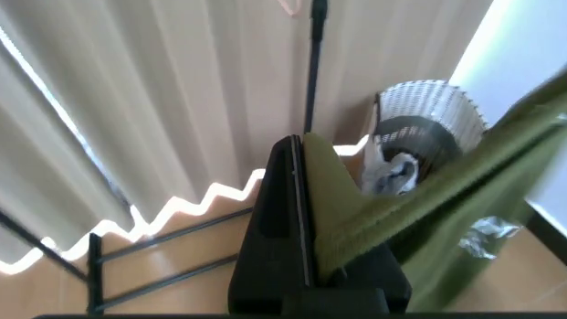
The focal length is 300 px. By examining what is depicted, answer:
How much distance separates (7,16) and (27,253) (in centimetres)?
85.4

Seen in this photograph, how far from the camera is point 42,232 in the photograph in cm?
91.8

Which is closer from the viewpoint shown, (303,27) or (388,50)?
(303,27)

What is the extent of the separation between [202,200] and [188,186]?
0.123 metres

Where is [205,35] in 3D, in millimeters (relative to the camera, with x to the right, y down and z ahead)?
(-177, -283, 677)

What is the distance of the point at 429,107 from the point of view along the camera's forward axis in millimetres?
1053

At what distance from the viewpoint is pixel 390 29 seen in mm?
929

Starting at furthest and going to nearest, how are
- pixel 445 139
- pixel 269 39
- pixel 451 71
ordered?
pixel 451 71, pixel 445 139, pixel 269 39

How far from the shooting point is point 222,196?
1.191m

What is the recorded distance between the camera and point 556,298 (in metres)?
1.024

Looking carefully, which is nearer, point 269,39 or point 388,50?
point 269,39

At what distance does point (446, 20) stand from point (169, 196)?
3.774ft

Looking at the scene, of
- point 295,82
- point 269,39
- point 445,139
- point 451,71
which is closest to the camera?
point 269,39

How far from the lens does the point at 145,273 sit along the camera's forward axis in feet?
3.272

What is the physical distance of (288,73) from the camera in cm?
90.7

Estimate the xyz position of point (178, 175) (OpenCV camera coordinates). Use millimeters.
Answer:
(-351, 52, 995)

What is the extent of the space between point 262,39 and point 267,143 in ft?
1.348

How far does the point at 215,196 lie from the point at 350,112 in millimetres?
621

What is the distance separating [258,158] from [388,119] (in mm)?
498

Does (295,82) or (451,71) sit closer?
(295,82)

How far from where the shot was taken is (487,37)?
1.103 metres

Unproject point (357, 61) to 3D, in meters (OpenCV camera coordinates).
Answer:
(0.240, -0.317, 0.972)

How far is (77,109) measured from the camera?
2.283 feet
